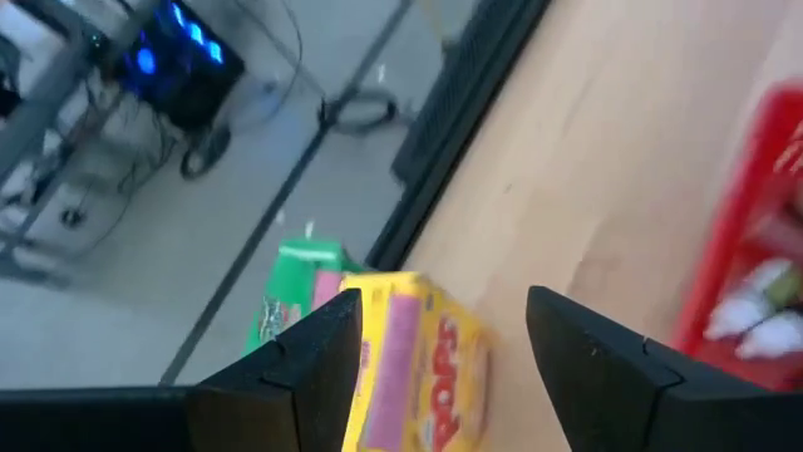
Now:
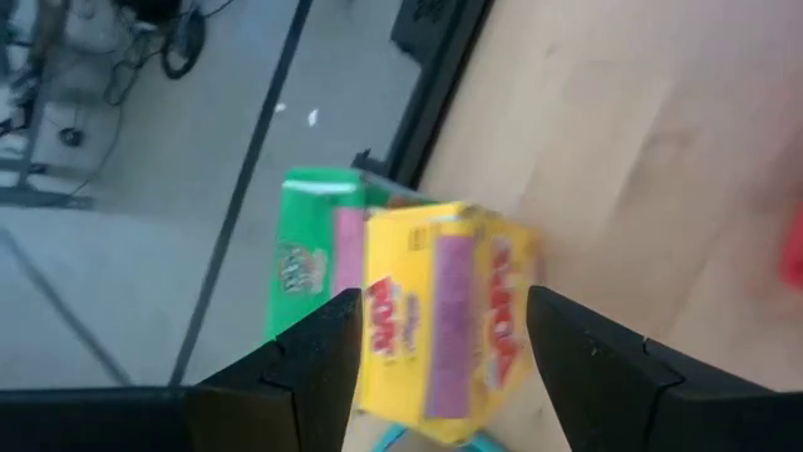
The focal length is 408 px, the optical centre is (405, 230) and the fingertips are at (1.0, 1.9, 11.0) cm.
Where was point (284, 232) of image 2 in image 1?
[271, 289]
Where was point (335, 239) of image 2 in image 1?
[312, 296]
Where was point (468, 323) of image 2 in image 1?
[411, 372]
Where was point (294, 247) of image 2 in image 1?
[276, 301]
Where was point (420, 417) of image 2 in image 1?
[361, 445]
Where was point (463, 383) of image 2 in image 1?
[400, 423]
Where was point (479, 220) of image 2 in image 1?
[430, 289]
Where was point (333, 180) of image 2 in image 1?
[319, 249]
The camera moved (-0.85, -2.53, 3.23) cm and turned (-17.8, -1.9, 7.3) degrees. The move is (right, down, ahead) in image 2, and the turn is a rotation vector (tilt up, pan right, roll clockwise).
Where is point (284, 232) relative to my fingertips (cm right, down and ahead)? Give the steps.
In image 1: (271, 289)
Lens distortion: small
Without the rotation = (271, 289) rotated by (17.8, 1.9, -7.3) degrees = (287, 177)
Parallax in y = 177 - 232 = -55 px
Pixels from centre = 177 - 230 = -53 px
Depth = (focal length * move down - pixels from centre * move ahead) / parallax = (408 * (-2.53) - (-53) * 3.23) / (-55) = (-1032.24 - (-171.19)) / (-55) = -861.05 / (-55) = 15.7 cm
Right of the camera = (x - centre x) * depth / focal length = (284 - 405) * 15.7 / 408 = -4.7 cm
Down from the camera = (y - centre y) * depth / focal length = (232 - 230) * 15.7 / 408 = 0.1 cm
Offset = (right, down, depth) - fingertips = (-4.7, 0.1, 15.7) - (1.0, 1.9, 11.0) = (-5.7, -1.8, 4.7) cm
If I closed now, would that point be between the fingertips? no
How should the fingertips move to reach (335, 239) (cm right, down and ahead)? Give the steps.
In image 1: (312, 296)
Lens distortion: small
Without the rotation = (312, 296) rotated by (17.8, 1.9, -7.3) degrees = (328, 179)
Parallax in y = 179 - 239 = -60 px
Pixels from centre = 179 - 230 = -51 px
Depth = (focal length * move down - pixels from centre * move ahead) / parallax = (408 * (-2.53) - (-51) * 3.23) / (-60) = (-1032.24 - (-164.73)) / (-60) = -867.51 / (-60) = 14.5 cm
Right of the camera = (x - centre x) * depth / focal length = (335 - 405) * 14.5 / 408 = -2.5 cm
Down from the camera = (y - centre y) * depth / focal length = (239 - 230) * 14.5 / 408 = 0.3 cm
Offset = (right, down, depth) - fingertips = (-2.5, 0.3, 14.5) - (1.0, 1.9, 11.0) = (-3.5, -1.6, 3.5) cm
If I closed now, would that point be between the fingertips? no
